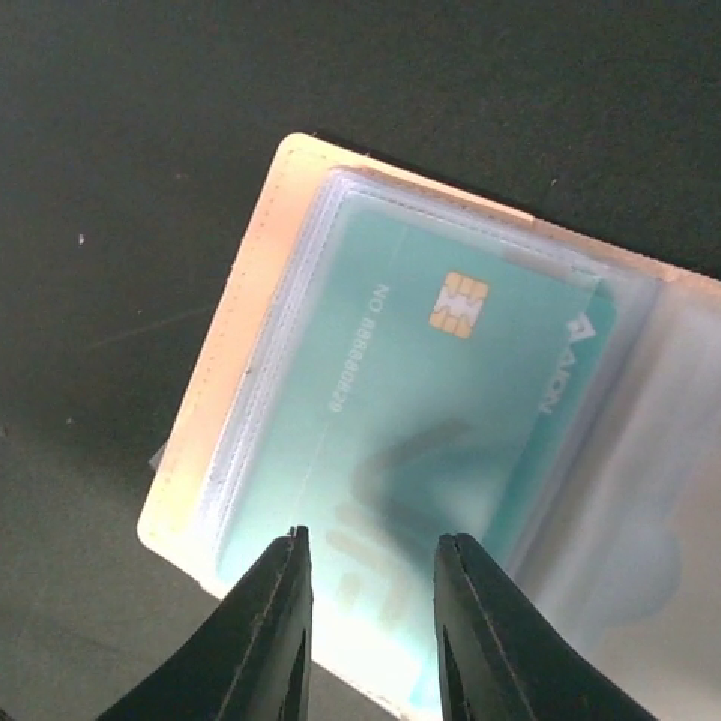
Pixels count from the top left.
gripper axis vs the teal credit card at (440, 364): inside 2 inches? Yes
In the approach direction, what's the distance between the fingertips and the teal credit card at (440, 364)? Approx. 1.2 inches
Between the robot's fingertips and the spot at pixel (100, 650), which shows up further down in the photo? The spot at pixel (100, 650)
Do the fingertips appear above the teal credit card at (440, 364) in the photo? No
